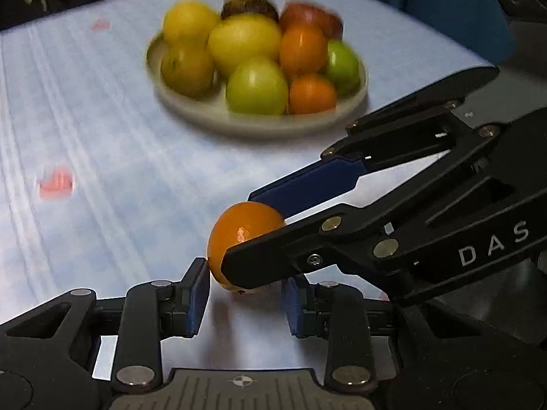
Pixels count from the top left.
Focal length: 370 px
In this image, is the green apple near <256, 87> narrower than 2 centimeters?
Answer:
No
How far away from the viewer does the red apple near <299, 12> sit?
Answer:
29 centimeters
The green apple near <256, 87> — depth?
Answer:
23 centimeters
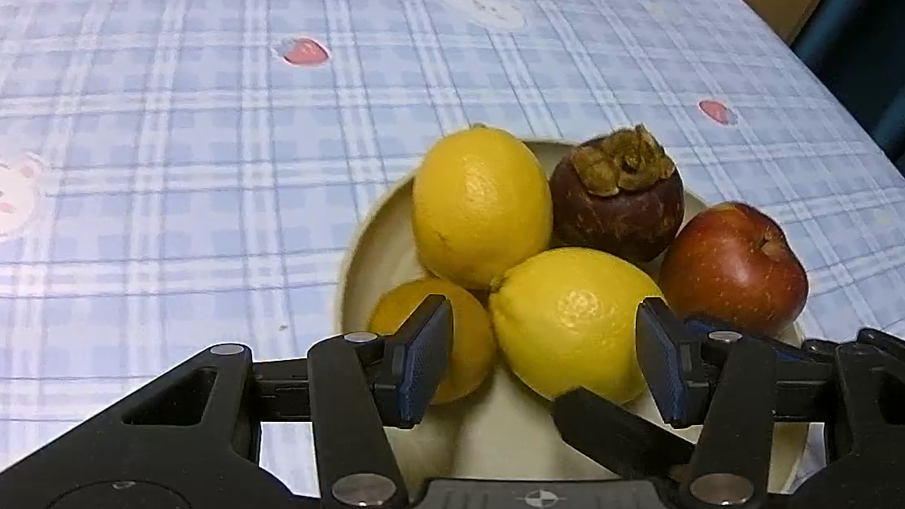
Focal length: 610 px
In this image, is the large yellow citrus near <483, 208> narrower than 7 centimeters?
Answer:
Yes
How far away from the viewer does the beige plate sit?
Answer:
20 centimeters
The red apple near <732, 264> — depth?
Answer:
22 centimeters
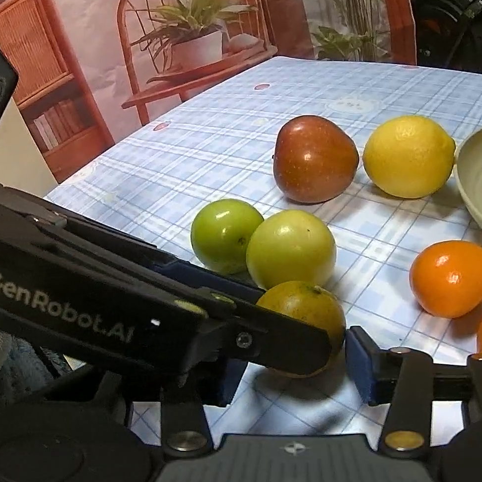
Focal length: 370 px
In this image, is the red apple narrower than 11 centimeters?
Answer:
Yes
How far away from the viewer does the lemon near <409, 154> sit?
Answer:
22 centimeters
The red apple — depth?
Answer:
24 centimeters
